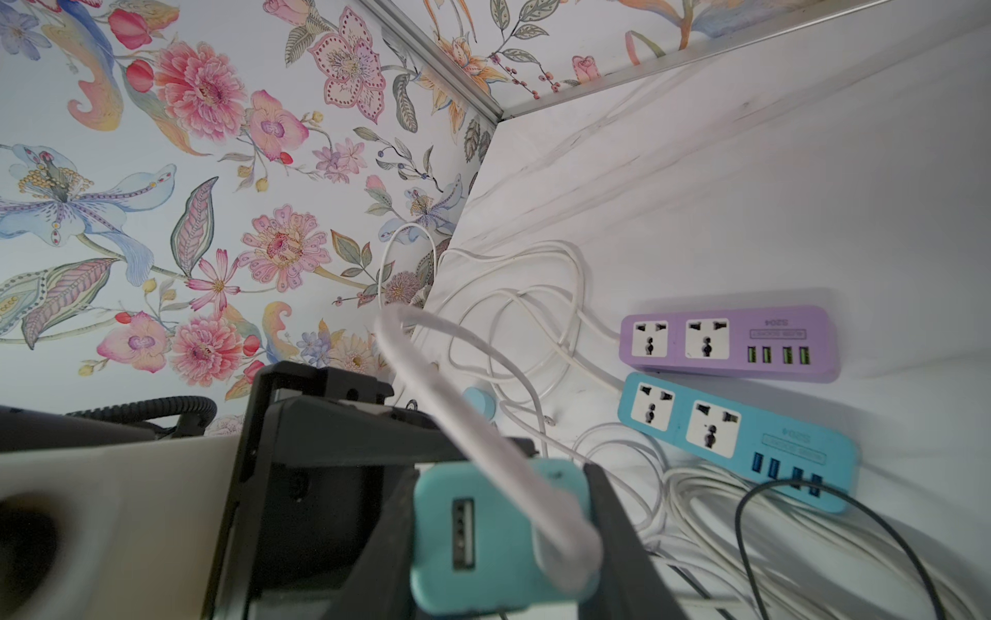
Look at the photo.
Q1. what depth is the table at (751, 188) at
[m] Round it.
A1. about 0.34 m

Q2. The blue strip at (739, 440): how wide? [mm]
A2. about 48 mm

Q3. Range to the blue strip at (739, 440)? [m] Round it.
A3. about 0.26 m

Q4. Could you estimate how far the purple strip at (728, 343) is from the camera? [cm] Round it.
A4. about 29 cm

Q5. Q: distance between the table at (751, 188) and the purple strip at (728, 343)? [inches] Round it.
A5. about 6 in

